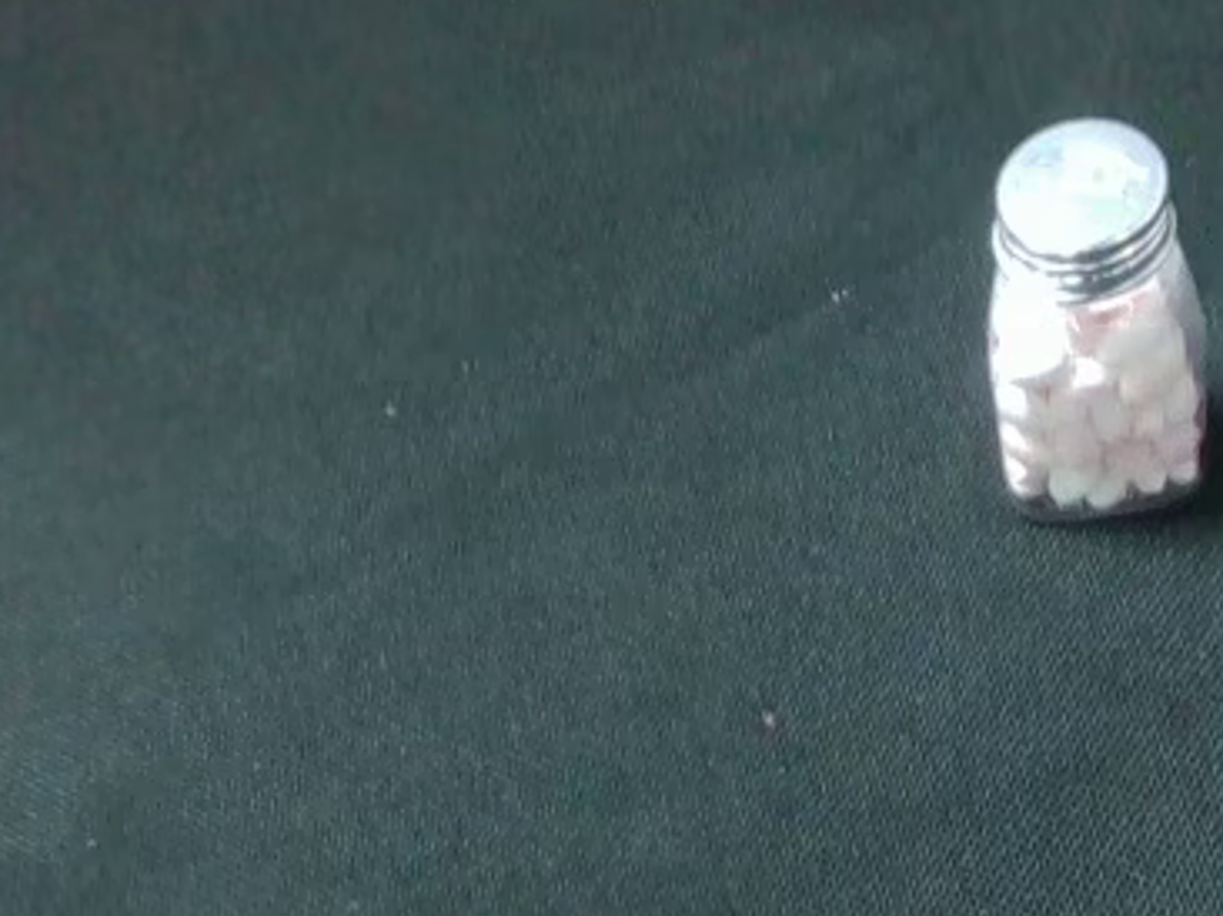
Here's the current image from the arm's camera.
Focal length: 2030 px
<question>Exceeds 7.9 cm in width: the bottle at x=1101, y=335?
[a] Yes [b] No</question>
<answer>b</answer>
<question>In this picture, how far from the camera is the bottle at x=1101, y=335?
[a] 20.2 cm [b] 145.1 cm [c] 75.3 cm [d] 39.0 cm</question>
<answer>d</answer>
